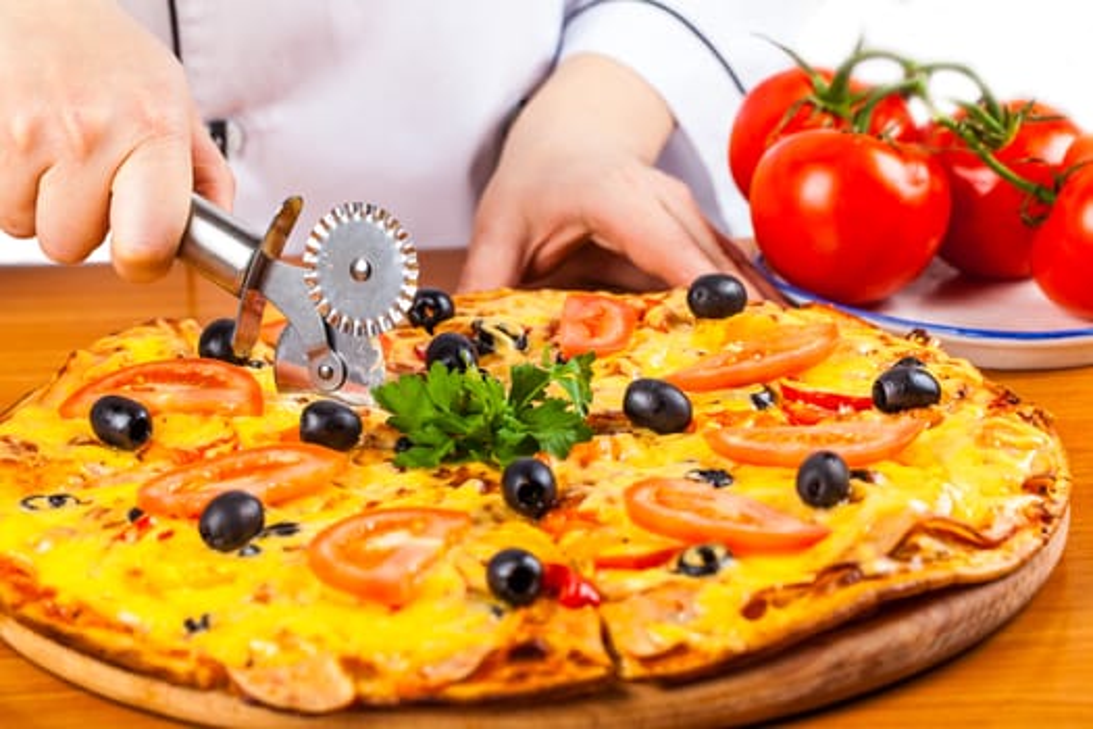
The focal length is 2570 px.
Input: Straight-line distance, the tomato slice seen at 812,440 to the parsley sprig seen at 490,413? Give it in inches.
Output: 4.0 inches
Input: What's the distance to the parsley sprig seen at 490,413 from the camera position? Give it in inches.
Output: 31.6 inches
Input: How far away from the viewer does the tomato slice seen at 812,440 sit? Give it in inches.
Output: 31.3 inches
Input: Which lies at the greater depth: the surface at 1089,144 or the surface at 952,494?
Output: the surface at 1089,144
Input: How far back from the surface at 583,575 is the surface at 282,36 along the optical axis? Give it in inches.
Output: 14.4 inches
Input: Along the viewing direction, how far away is the pizza cutter seen at 313,288? Give it in inches.
Output: 31.1 inches
Input: In the actual world, the pizza cutter seen at 313,288 is how far from the surface at 282,36? Give it in inches.
Output: 12.9 inches
